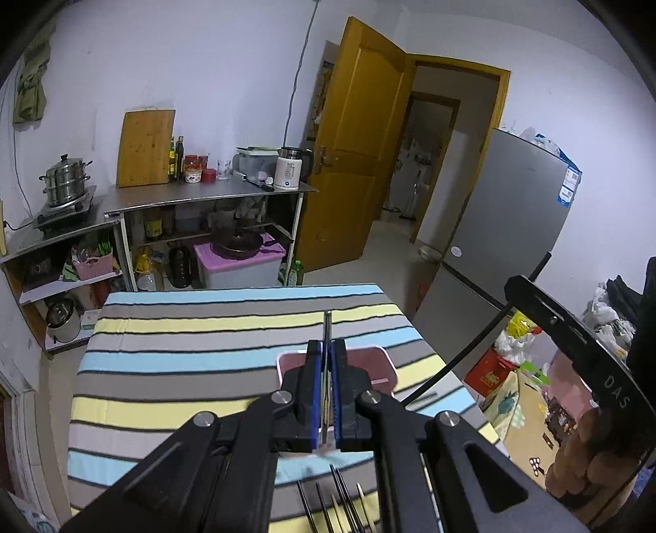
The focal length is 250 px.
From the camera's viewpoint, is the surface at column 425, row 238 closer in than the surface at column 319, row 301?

No

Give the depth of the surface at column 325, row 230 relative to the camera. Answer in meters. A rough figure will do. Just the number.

1.9

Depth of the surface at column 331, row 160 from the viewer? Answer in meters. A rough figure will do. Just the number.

1.5

